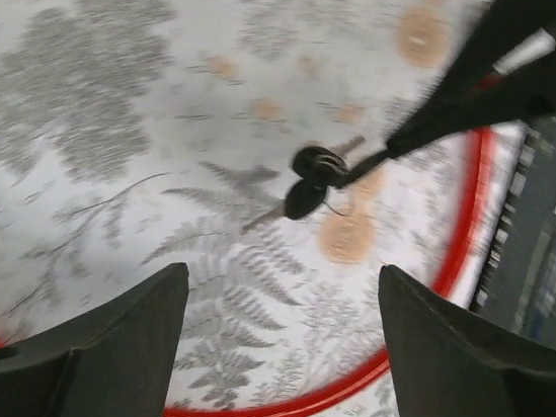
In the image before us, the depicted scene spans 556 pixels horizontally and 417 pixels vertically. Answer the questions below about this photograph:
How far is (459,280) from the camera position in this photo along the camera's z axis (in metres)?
0.317

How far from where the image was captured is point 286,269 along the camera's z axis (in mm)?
278

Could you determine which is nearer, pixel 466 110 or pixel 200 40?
pixel 466 110

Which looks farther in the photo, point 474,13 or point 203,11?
point 474,13

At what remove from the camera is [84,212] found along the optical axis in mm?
244

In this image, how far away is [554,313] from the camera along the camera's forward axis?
13.41 inches

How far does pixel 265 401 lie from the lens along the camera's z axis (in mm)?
276

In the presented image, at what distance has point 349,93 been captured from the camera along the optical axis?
288mm

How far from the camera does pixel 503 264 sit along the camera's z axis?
32.8 centimetres

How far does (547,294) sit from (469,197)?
11.0 cm

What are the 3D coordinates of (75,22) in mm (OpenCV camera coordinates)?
(-110, -101, 241)

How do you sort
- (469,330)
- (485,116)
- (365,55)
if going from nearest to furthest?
(469,330)
(485,116)
(365,55)

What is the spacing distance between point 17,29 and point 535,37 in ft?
0.795

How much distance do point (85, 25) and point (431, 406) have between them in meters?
0.249

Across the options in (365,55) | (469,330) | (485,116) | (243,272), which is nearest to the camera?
(469,330)

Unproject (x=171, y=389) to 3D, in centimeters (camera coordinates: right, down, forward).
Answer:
(-6.4, 10.8, 26.0)

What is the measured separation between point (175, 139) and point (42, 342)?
7.37 inches

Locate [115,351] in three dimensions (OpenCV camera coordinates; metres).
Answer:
(-0.033, 0.029, 0.088)

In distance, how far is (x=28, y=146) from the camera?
0.236 m

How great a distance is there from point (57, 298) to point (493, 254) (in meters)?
0.299

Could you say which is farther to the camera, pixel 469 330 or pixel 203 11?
pixel 203 11

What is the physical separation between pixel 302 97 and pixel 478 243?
17.1cm

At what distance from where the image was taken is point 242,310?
271 millimetres
